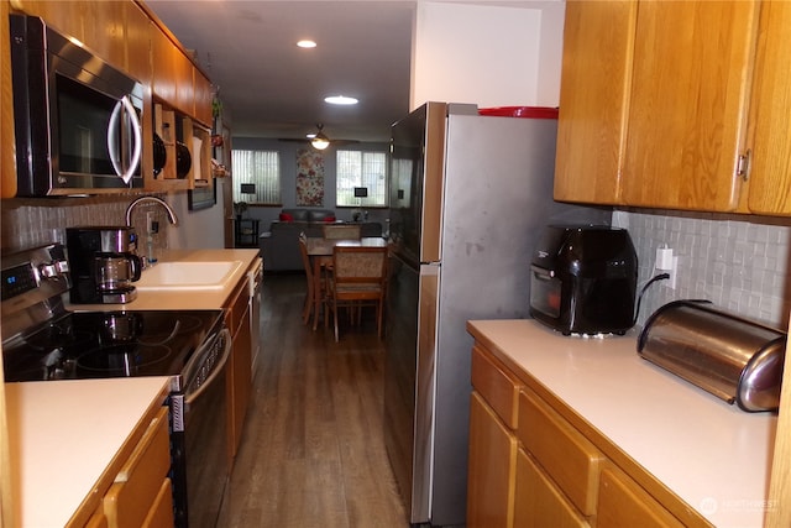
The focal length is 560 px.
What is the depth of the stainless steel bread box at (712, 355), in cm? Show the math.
Endpoints: (643, 327), (782, 383)
True size ≈ 35.9 cm
Size in the image = √((782 - 643)² + (383 - 327)²) = 150 px
Distance = focal length × true size / size in the image = 560 × 35.9 / 150 = 134.0 cm
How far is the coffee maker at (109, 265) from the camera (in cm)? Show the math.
Endpoints: (104, 226), (104, 304)
True size ≈ 28.7 cm
Size in the image = 304 - 226 = 78 px
Distance = focal length × true size / size in the image = 560 × 28.7 / 78 = 206.1 cm
